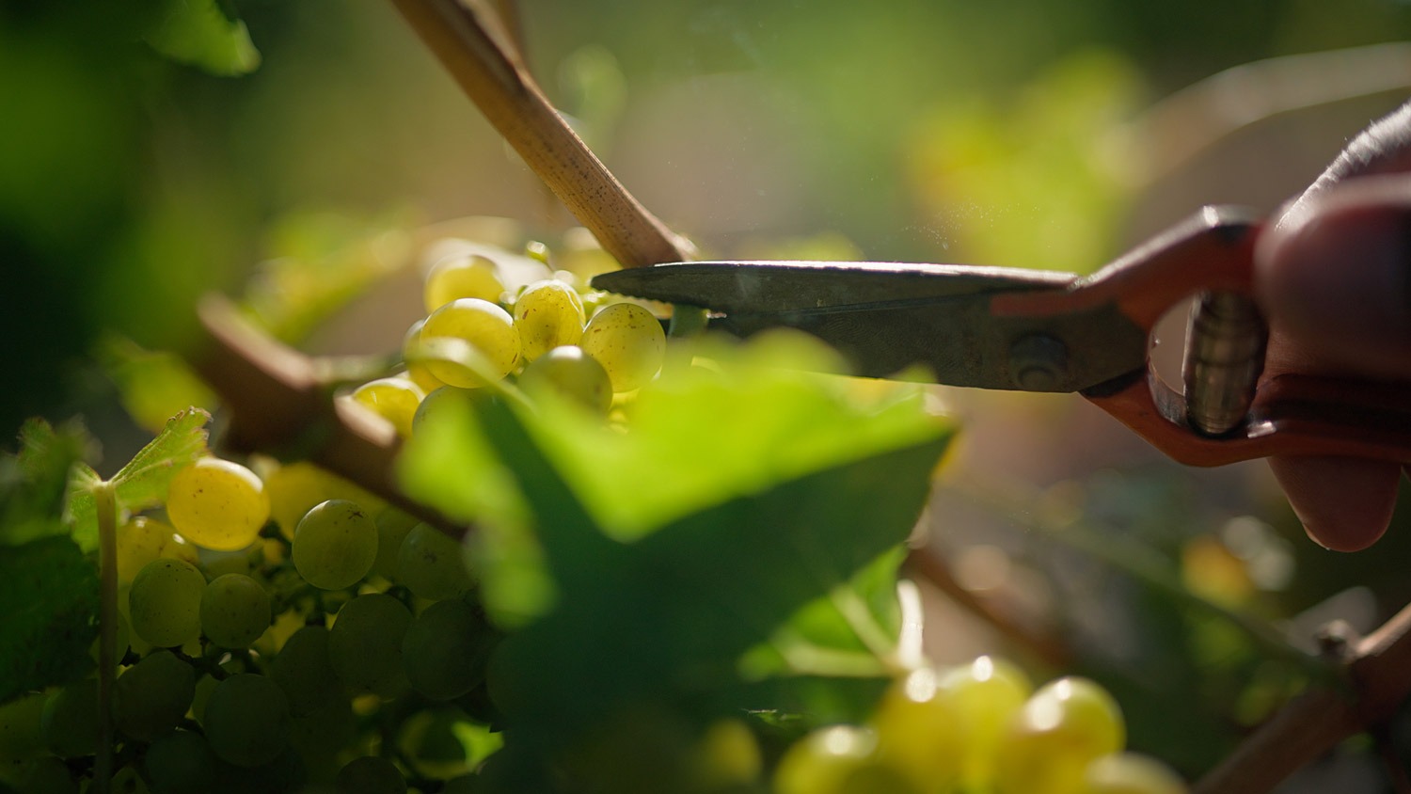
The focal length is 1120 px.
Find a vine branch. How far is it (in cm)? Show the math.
Position in the image: (296, 409)
Edges: (198, 313), (460, 536)
Span in pixels = √((460 − 198)² + (536 − 313)²) = 344 px
Actual span ≈ 4.7 cm
Depth = focal length × actual span / span in pixels = 1120 × 4.7 / 344 = 15.3 cm
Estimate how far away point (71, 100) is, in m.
0.144
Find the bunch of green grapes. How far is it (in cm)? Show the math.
Position in the image: (518, 341)
Edges: (352, 392), (665, 336)
Span in pixels = √((665 − 352)² + (392 − 336)²) = 318 px
Actual span ≈ 4.3 cm
Depth = focal length × actual span / span in pixels = 1120 × 4.3 / 318 = 15.1 cm
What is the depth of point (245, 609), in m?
0.149
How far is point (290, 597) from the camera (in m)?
0.159
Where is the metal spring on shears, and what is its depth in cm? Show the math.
Position in the image: (1222, 360)
Edges: (1212, 435), (1230, 293)
Span in pixels = √((1230 − 1212)² + (435 − 293)²) = 143 px
Actual span ≈ 2.0 cm
Depth = focal length × actual span / span in pixels = 1120 × 2.0 / 143 = 15.7 cm
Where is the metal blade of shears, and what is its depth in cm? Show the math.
Position in the image: (911, 321)
Edges: (597, 278), (1143, 355)
Span in pixels = √((1143 − 597)² + (355 − 278)²) = 551 px
Actual span ≈ 8.1 cm
Depth = focal length × actual span / span in pixels = 1120 × 8.1 / 551 = 16.5 cm
